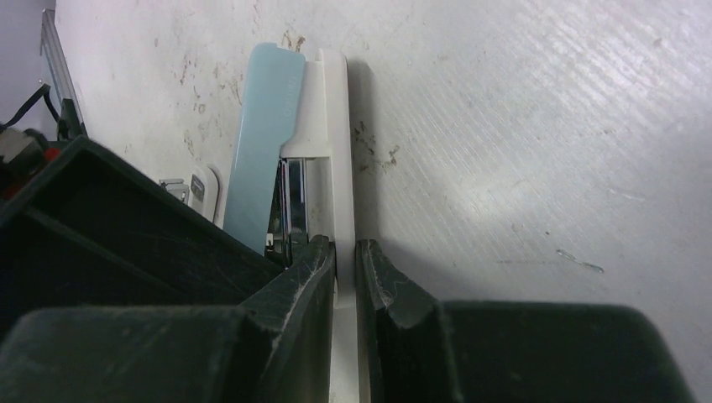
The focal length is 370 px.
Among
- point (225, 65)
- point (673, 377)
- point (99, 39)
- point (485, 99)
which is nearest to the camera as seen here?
point (673, 377)

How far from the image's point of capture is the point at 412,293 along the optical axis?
8.7cm

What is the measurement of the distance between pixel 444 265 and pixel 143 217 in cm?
10.2

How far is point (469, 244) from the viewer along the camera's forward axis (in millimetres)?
127

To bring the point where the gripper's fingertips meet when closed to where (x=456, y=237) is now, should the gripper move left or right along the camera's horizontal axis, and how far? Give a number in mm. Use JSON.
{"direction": "right", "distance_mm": 40}

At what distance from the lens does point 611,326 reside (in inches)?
1.28

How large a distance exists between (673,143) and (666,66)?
0.74 inches

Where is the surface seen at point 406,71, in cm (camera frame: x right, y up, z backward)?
(2.0, 4.9, -13.9)

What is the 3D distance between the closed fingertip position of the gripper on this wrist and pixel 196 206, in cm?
14.9

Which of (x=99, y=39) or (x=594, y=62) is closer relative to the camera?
(x=594, y=62)

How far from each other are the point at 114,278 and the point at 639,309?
0.478 ft

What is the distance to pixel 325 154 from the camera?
0.470ft

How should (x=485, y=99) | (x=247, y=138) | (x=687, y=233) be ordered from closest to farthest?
1. (x=687, y=233)
2. (x=485, y=99)
3. (x=247, y=138)

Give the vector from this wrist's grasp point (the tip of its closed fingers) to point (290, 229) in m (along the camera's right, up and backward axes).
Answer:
(-0.023, 0.006, -0.001)

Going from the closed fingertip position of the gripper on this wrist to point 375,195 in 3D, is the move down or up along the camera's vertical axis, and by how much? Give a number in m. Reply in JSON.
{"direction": "up", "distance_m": 0.021}

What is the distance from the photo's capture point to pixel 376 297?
84 mm

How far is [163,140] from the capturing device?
1.009ft

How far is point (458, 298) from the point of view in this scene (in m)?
0.132

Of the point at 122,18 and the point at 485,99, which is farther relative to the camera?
the point at 122,18

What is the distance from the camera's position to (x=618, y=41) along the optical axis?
9.4 centimetres

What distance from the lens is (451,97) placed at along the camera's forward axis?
0.128m

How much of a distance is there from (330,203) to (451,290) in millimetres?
56

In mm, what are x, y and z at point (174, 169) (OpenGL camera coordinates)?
(-146, 26, -296)

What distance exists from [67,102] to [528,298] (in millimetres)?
646

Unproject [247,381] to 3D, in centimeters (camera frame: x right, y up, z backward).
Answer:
(-1.2, -2.0, -3.9)

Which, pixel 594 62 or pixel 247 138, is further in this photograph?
pixel 247 138
